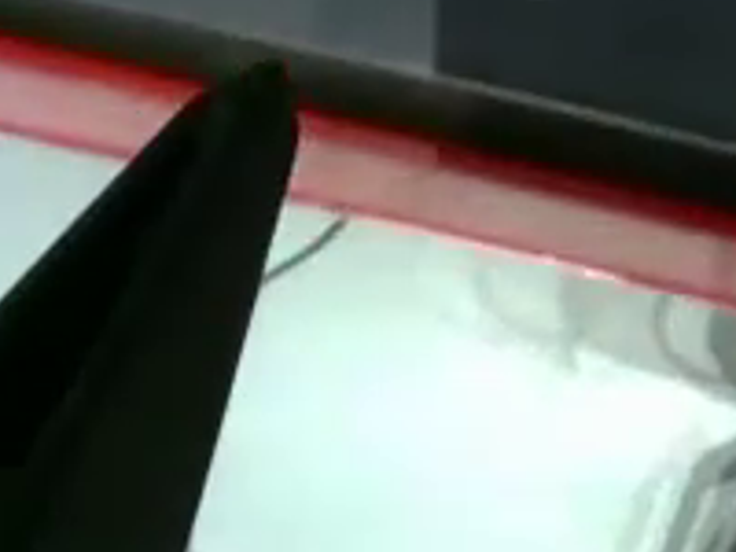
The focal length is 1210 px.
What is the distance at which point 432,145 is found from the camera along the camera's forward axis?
0.19 m

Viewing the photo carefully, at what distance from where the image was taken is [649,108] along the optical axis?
0.585 feet

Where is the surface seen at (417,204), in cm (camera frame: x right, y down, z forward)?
(0.8, -1.1, 19.1)

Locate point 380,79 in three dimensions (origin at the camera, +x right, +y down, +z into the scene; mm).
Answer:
(2, -30, 189)

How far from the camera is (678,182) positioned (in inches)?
7.15

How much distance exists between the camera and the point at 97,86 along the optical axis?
20.1 centimetres

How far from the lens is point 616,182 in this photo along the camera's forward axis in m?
0.18

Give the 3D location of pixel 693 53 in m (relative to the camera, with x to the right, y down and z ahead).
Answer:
(0.048, -0.033, 0.174)

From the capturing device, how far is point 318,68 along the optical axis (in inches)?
7.51

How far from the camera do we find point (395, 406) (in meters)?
1.03

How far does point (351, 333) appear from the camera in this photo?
99.9 centimetres

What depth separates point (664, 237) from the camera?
0.18m
